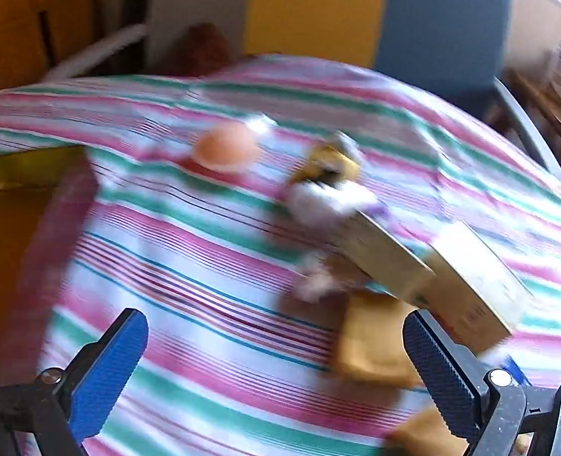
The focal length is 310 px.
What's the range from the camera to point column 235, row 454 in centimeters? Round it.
Approx. 15 cm

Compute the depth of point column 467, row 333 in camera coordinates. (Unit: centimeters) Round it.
Approx. 21 cm

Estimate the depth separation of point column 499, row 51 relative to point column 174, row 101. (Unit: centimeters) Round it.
Approx. 20 cm

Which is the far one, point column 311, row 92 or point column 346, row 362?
Point column 311, row 92

